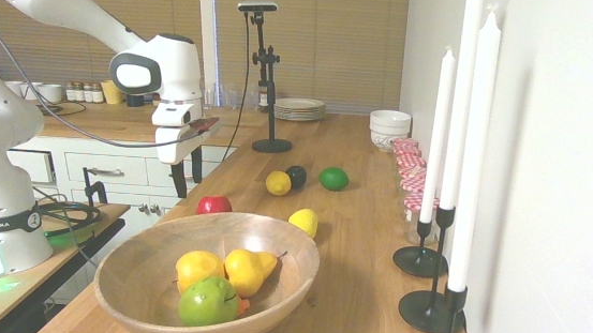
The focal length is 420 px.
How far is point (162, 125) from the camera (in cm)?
84.8
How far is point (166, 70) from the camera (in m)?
0.85
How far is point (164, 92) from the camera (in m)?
0.87
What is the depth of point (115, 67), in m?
0.84
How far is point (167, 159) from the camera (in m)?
0.86
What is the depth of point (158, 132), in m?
0.85
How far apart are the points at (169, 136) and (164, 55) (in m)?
0.17
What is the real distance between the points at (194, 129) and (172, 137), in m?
0.12
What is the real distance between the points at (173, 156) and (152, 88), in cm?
14.8
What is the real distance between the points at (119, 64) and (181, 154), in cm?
21.4
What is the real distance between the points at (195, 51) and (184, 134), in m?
0.18
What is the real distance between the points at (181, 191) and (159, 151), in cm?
12.0
